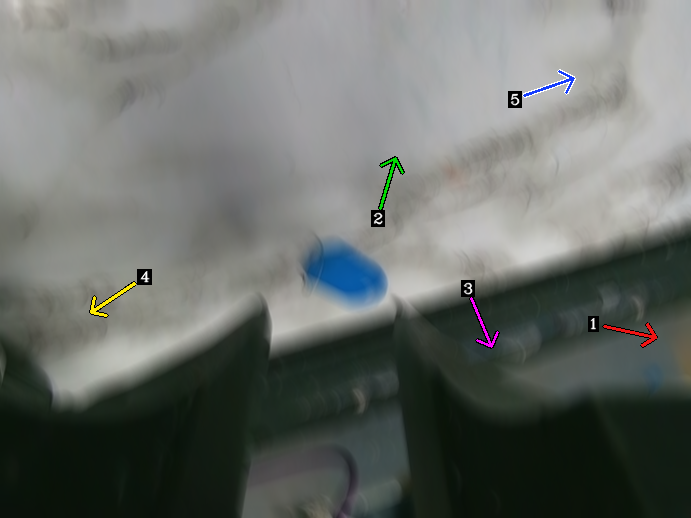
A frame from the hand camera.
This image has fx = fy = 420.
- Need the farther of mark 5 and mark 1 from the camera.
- Mark 1
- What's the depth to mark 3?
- 31.5 centimeters
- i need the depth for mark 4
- 15.8 centimeters
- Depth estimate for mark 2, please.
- 14.7 centimeters
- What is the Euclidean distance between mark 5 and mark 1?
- 42.1 centimeters
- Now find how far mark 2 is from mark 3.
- 21.4 centimeters
